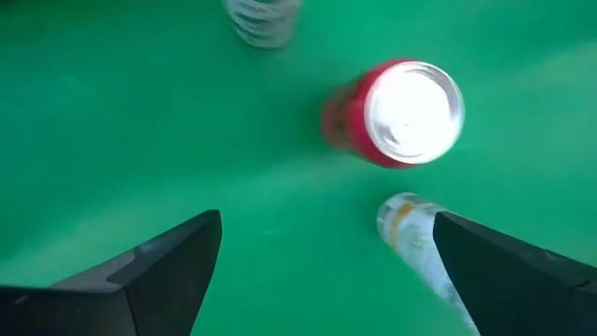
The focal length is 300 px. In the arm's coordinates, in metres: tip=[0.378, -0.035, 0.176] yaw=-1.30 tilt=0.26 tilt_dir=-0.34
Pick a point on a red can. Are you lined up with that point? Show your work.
Red can: at (396, 112)
Where the gripper would land: (284, 166)
Error right in the image ≈ 0.050 m
Error up in the image ≈ 0.042 m
Image right, in the arm's axes = (cos(yaw), sin(yaw)) = (cos(-1.30), sin(-1.30)) = (0.267, -0.964)
Image up, in the arm's axes = (-sin(yaw), cos(yaw)) = (0.964, 0.267)
Move = error right × image right + error up × image up = 0.050 × (0.267, -0.964) + 0.042 × (0.964, 0.267) = (0.054, -0.037) m
New position = tip + move = (0.378, -0.035) + (0.054, -0.037) = (0.432, -0.072) m
Distance to move = √(0.054² + (-0.037)²) = 0.065 m
Lined up (within 0.02 m)? 0.065 ≥ 0.02, so no
